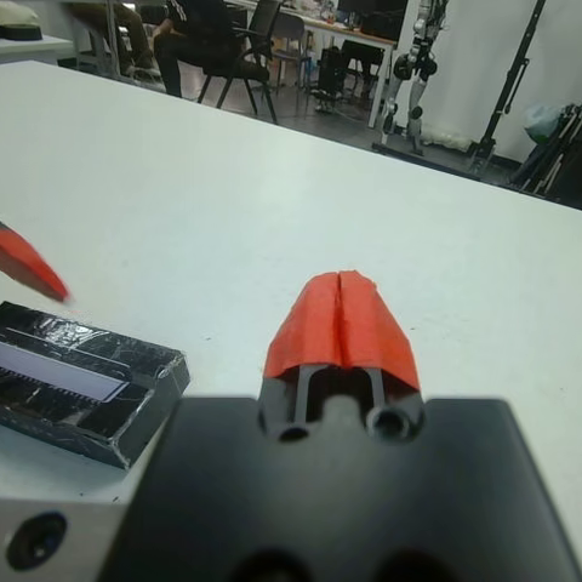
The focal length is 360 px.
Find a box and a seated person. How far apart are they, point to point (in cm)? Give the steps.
Box: pixel (84, 406), depth ≈ 16.8 cm
Seated person: pixel (198, 29), depth ≈ 253.9 cm
Offset across the image ≈ 223.1 cm
Depth offset = 253.9 - 16.8 = 237.1 cm
Total distance = sqrt(offset across the image^2 + depth offset^2) = sqrt(223.1^2 + 237.1^2) = 325.6 cm
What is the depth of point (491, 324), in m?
0.311
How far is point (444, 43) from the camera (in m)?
2.920
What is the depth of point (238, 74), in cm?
274.4
